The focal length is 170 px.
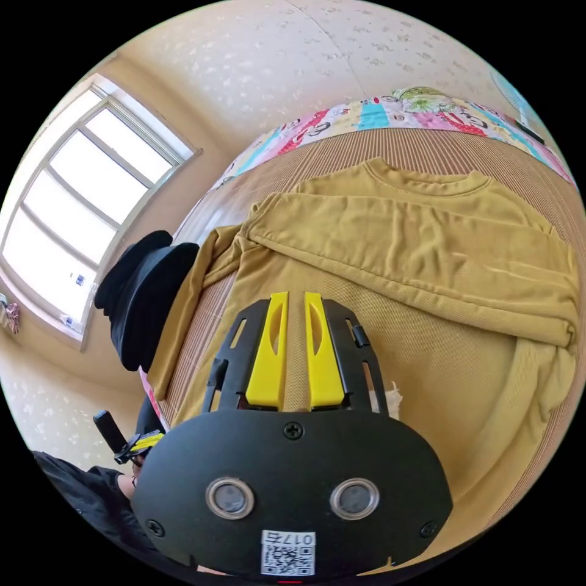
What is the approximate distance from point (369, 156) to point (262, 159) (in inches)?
20.29

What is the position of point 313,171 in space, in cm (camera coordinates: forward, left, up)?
(31.9, -4.4, 28.6)

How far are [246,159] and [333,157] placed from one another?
72.0cm

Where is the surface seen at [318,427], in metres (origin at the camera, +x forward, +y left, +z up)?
(0.045, -0.008, -0.040)

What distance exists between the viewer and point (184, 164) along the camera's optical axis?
926 mm

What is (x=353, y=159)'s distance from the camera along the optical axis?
273 millimetres

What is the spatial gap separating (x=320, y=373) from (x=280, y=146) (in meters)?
0.835

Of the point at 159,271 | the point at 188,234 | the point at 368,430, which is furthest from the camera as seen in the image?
the point at 188,234

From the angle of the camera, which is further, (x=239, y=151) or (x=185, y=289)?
(x=239, y=151)

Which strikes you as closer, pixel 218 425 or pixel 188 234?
pixel 218 425

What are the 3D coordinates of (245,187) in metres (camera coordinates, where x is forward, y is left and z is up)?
(0.487, 0.160, 0.374)

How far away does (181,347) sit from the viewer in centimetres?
27.5

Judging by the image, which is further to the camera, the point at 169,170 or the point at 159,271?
the point at 169,170

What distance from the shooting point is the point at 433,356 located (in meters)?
0.101

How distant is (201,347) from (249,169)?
0.717 metres

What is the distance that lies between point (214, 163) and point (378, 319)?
5.443 ft

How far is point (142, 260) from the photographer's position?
373 millimetres

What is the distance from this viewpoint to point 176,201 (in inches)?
38.64

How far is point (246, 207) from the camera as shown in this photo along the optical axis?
39.6cm

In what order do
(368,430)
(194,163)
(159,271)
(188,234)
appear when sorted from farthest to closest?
(194,163), (188,234), (159,271), (368,430)

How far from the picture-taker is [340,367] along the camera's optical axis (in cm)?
7.1

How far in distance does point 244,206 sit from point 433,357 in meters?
0.486

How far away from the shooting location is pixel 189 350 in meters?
0.256
